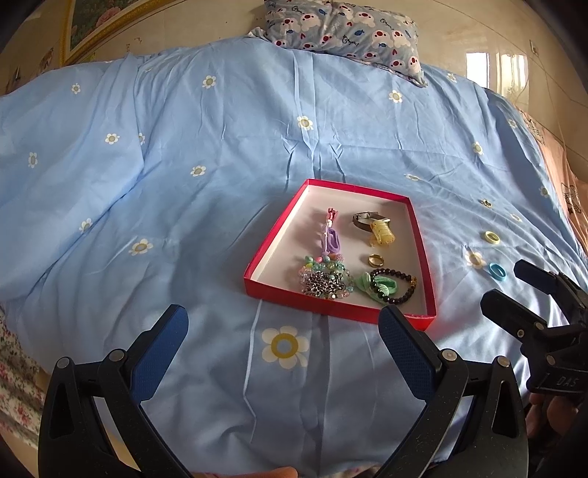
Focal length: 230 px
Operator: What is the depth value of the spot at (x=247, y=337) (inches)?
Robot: 8.2
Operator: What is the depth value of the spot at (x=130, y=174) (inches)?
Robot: 22.3
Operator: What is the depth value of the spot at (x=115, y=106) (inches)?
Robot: 20.3
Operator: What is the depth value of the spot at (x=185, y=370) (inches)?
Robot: 7.3
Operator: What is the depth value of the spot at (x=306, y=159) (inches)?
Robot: 22.7
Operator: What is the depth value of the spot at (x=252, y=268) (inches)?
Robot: 9.9
